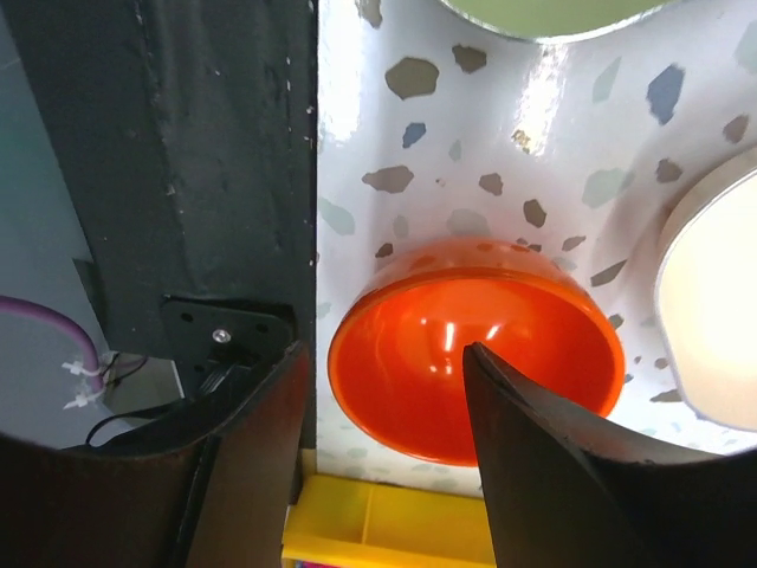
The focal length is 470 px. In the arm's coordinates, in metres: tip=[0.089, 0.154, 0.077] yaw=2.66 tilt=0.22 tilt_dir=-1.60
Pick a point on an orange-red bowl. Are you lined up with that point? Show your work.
Orange-red bowl: at (414, 367)
Going straight down, the gripper lands at: (401, 227)
Error right in the image ~ 0.010 m
Error up in the image ~ -0.064 m
Image right, in the arm's axes = (cos(yaw), sin(yaw)) = (cos(2.66), sin(2.66)) = (-0.886, 0.463)
Image up, in the arm's axes = (-sin(yaw), cos(yaw)) = (-0.463, -0.886)
Move = error right * image right + error up * image up = 0.010 * (-0.886, 0.463) + (-0.064) * (-0.463, -0.886) = (0.021, 0.061) m
Goal = tip + move = (0.089, 0.154) + (0.021, 0.061) = (0.110, 0.215) m
Length of the move = sqrt(0.021**2 + 0.061**2) = 0.065 m
Lined up (within 0.02 m)? 0.065 >= 0.02, so no
